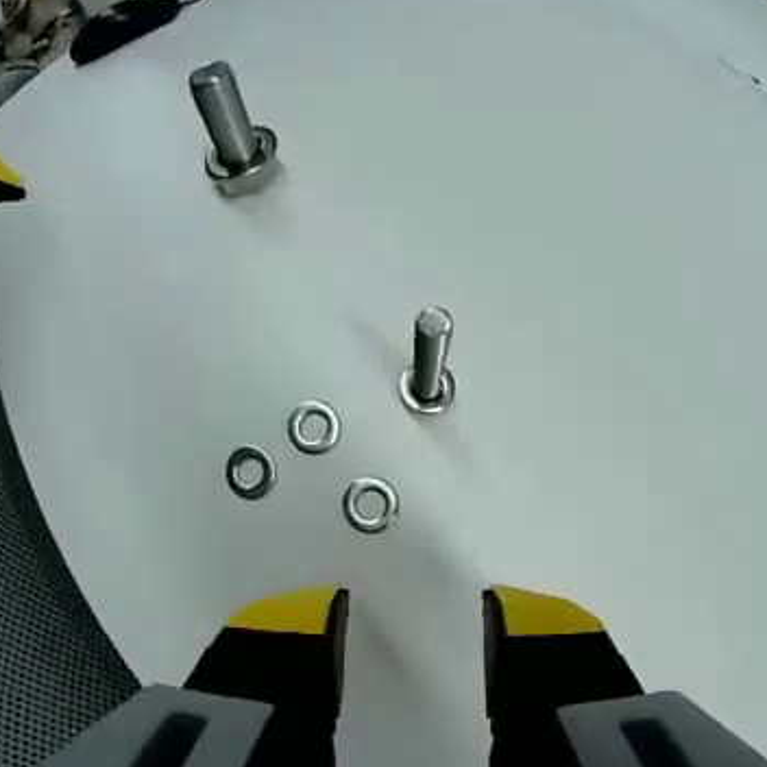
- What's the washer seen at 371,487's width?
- ~1.9 cm
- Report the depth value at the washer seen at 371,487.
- ~16.2 cm
